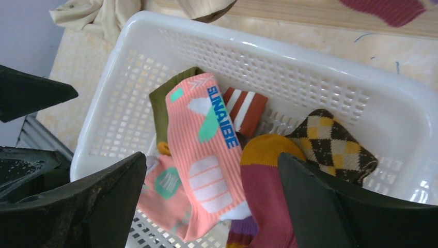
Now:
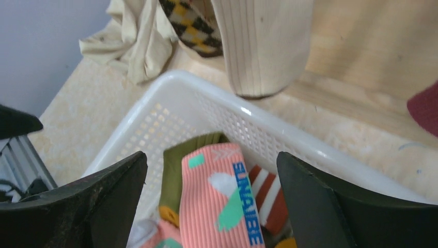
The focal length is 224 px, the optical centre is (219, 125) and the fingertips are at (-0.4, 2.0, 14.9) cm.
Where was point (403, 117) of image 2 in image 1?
[342, 5]
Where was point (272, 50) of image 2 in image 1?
out of view
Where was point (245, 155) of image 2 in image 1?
[219, 80]
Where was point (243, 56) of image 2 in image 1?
out of view
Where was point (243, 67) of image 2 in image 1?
out of view
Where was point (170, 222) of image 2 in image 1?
[168, 155]
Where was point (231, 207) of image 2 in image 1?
[208, 123]
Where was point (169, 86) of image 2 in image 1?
[136, 29]
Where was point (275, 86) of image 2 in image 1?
[224, 1]
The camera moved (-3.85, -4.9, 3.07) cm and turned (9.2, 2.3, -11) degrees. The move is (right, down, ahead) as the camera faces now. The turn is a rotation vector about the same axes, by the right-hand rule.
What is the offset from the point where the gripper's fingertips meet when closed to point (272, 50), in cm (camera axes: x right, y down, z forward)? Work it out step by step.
Match in image 1: out of view, so can't triangulate
Depth ~ 17.7 cm
Right of the camera = (x - centre x) * depth / focal length = (272 - 219) * 17.7 / 224 = 4.2 cm
Down from the camera = (y - centre y) * depth / focal length = (50 - 125) * 17.7 / 224 = -5.9 cm
From the fingertips = (right, down, depth) - fingertips = (4.2, -5.9, 17.7) - (-0.4, 2.0, 14.9) = (4.6, -7.9, 2.8) cm
Between the fingers? no
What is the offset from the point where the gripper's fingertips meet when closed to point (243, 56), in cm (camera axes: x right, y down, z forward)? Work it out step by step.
Match in image 1: out of view, so can't triangulate
Depth ~ 18.0 cm
Right of the camera = (x - centre x) * depth / focal length = (243 - 219) * 18.0 / 224 = 1.9 cm
Down from the camera = (y - centre y) * depth / focal length = (56 - 125) * 18.0 / 224 = -5.5 cm
From the fingertips = (right, down, depth) - fingertips = (1.9, -5.5, 18.0) - (-0.4, 2.0, 14.9) = (2.3, -7.5, 3.1) cm
Between the fingers? no
